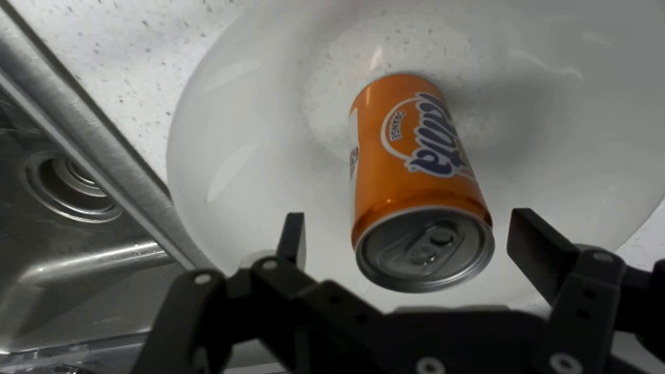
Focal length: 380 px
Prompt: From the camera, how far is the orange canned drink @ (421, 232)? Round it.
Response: 14 cm

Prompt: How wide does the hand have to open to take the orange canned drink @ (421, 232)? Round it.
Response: 5 cm

